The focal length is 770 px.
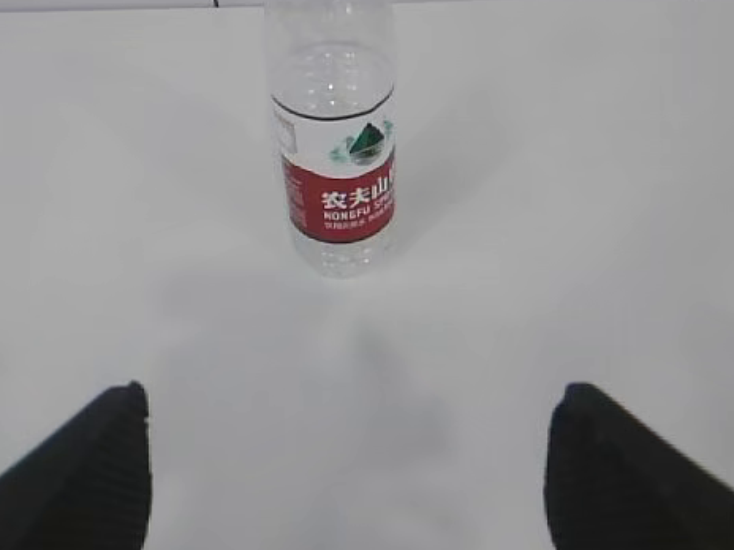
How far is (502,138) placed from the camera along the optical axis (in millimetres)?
558

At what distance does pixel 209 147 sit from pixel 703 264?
0.342m

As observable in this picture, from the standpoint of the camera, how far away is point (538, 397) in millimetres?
421

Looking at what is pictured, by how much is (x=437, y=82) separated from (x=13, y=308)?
34.4 cm

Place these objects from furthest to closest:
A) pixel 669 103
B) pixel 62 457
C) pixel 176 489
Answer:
1. pixel 669 103
2. pixel 176 489
3. pixel 62 457

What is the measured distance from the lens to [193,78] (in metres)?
0.617

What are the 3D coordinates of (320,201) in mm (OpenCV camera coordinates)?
(-26, -41, 427)

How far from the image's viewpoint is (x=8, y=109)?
1.976ft

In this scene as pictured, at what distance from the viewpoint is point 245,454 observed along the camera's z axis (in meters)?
0.408

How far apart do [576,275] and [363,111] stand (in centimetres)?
17.9

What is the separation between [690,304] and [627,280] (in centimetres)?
3.7

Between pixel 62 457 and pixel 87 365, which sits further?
pixel 87 365

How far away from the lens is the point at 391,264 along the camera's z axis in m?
0.487

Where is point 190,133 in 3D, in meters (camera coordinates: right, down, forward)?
(-0.132, -0.106, 0.577)

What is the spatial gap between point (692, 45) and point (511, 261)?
0.274m

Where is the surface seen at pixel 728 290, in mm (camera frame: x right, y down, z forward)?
(211, 9, 461)

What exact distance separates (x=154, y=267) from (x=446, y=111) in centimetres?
24.4

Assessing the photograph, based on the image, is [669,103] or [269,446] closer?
[269,446]

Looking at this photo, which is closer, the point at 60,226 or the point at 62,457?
the point at 62,457

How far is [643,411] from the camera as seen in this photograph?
415mm

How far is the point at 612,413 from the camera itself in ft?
0.337

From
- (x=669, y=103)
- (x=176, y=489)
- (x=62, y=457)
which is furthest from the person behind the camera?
(x=669, y=103)

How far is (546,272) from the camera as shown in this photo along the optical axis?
0.475m
